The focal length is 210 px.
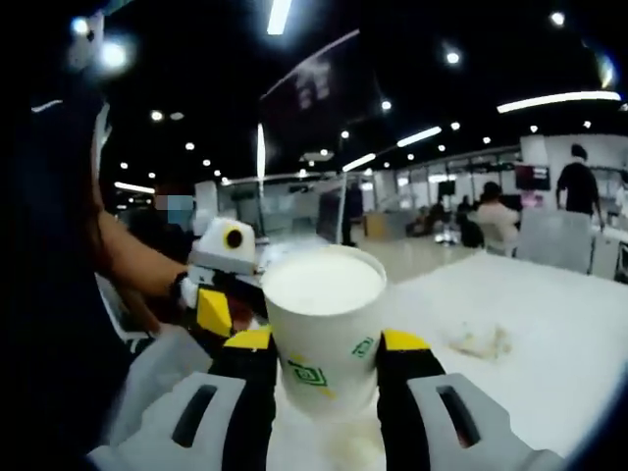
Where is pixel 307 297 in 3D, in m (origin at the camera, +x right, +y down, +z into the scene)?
(-0.006, 0.022, 0.074)

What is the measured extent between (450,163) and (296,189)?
451.5 cm

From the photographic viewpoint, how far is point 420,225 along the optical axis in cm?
526.1

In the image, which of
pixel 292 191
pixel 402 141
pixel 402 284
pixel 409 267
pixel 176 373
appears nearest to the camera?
pixel 176 373

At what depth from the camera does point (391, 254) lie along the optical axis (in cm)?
429.1

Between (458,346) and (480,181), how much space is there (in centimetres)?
559.5

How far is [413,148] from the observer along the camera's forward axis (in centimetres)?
501.6

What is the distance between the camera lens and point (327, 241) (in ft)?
2.411

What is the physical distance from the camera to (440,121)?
3415 mm

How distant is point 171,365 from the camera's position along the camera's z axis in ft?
0.615

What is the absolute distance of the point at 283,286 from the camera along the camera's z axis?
0.081 meters

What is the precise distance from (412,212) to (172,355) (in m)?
5.846

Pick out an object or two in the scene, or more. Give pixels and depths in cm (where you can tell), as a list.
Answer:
- white paper cup [324, 294]: 7.6 cm
- crumpled white wad [481, 340]: 27.2 cm
- white table [549, 334]

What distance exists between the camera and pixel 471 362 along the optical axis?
271mm

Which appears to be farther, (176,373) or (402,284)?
(402,284)

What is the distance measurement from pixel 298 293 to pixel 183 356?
0.291 metres

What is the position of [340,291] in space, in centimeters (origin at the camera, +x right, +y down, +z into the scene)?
(0.6, 2.0, 7.7)

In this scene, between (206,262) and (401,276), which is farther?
(401,276)
